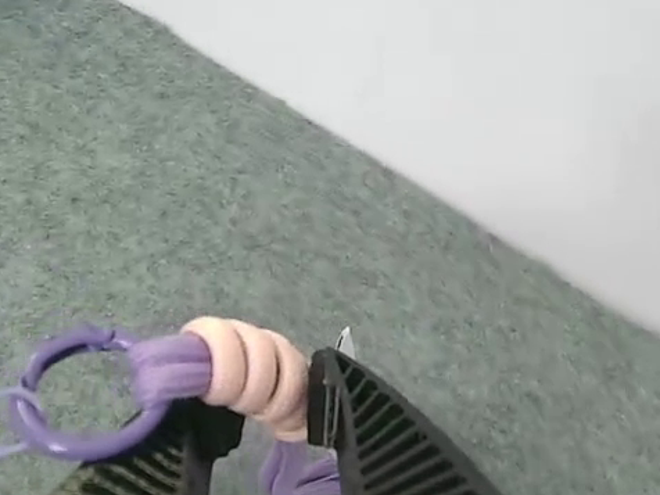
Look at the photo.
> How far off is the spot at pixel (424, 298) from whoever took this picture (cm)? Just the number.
38
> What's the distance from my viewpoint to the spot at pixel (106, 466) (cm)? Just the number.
9
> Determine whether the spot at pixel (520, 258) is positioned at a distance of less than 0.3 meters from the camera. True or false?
false
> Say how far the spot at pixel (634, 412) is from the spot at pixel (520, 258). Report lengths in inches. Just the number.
4
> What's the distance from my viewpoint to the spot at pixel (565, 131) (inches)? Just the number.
14
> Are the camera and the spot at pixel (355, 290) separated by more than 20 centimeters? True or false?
true
